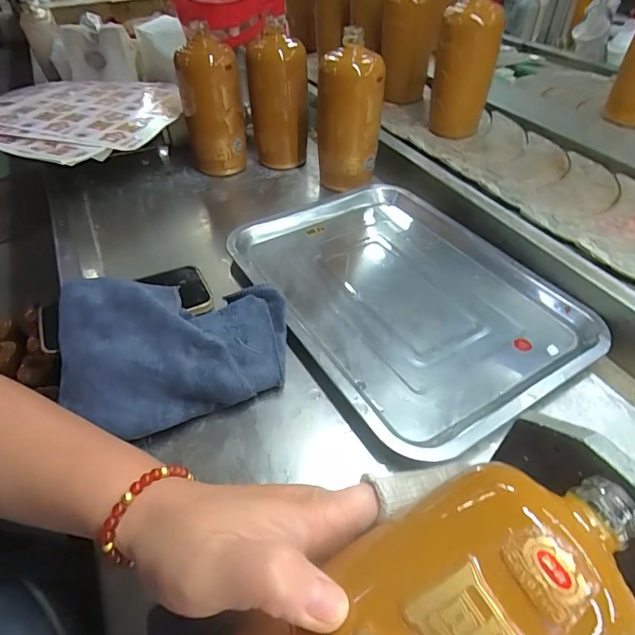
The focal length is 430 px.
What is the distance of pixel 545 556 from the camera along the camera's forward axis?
0.455 ft

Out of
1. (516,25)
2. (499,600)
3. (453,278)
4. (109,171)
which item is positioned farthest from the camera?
(516,25)

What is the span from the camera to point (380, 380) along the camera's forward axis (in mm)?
376

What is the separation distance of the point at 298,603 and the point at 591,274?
0.405 metres

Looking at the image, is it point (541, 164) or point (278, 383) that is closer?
point (278, 383)

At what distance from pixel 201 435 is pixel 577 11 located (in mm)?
1223

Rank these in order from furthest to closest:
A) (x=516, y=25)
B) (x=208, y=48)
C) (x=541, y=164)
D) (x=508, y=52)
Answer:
(x=516, y=25) > (x=508, y=52) > (x=541, y=164) > (x=208, y=48)

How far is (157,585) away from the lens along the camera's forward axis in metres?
0.169

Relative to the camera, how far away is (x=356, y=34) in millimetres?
517

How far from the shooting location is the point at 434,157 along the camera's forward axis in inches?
24.35

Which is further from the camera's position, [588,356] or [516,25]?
[516,25]

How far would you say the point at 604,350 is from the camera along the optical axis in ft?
1.274

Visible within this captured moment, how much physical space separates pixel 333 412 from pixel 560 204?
405 mm

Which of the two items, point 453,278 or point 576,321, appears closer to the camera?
point 576,321

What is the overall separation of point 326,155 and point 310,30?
65.3cm

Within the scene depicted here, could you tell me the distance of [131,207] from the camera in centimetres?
61.4

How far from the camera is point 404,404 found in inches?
14.20

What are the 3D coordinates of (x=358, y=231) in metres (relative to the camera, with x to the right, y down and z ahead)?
(0.052, -0.110, 0.544)

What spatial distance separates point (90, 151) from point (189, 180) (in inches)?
5.52

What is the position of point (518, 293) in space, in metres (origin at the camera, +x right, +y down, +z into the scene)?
(0.215, -0.026, 0.455)

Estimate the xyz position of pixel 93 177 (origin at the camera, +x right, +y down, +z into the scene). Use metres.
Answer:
(-0.351, -0.220, 0.668)

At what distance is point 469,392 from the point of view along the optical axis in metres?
0.369

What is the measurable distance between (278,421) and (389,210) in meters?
0.355
